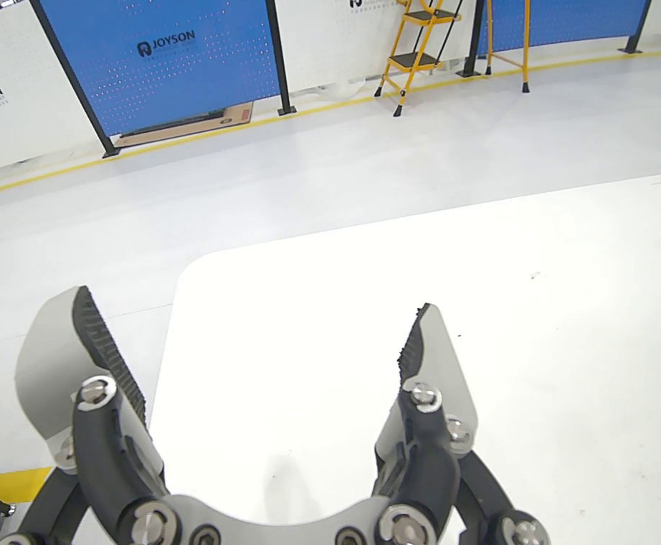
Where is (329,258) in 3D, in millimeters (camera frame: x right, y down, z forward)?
(-2, -16, 411)

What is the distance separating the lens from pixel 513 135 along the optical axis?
6.841 ft

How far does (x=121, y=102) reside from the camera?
2256 mm

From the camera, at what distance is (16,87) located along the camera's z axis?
198.6 cm

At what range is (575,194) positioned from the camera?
473 millimetres

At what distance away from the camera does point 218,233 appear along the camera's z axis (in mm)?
1662

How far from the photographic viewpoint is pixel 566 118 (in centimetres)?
217.9

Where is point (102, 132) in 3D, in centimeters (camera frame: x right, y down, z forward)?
(-164.8, -103.6, 232.3)

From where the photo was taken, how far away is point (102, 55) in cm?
206.5

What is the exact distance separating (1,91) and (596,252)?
10.353 ft

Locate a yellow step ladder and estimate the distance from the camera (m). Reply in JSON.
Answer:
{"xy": [438, 10], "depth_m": 2.223}

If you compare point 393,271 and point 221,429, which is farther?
point 393,271

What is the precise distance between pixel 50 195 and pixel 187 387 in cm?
263.6

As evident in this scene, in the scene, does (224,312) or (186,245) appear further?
(186,245)

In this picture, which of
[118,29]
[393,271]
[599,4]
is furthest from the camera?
[599,4]

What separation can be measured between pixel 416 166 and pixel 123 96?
6.561 feet

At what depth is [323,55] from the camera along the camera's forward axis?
249.4 centimetres
